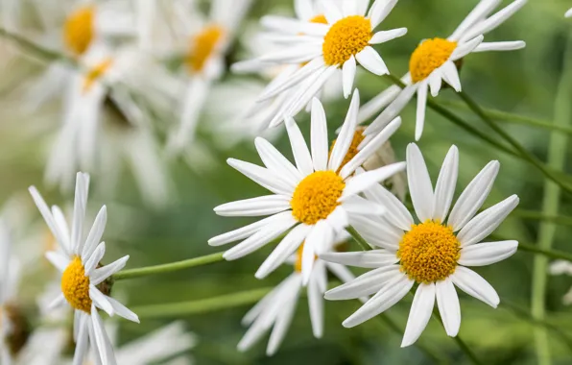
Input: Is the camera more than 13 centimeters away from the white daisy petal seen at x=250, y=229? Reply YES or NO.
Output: YES
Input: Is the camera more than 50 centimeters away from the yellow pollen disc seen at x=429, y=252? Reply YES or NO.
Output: NO
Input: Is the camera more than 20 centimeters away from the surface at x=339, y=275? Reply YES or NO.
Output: YES
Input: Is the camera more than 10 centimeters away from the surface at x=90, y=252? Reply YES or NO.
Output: YES
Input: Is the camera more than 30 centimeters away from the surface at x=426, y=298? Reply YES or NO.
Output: NO
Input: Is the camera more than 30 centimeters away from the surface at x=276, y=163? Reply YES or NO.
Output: NO
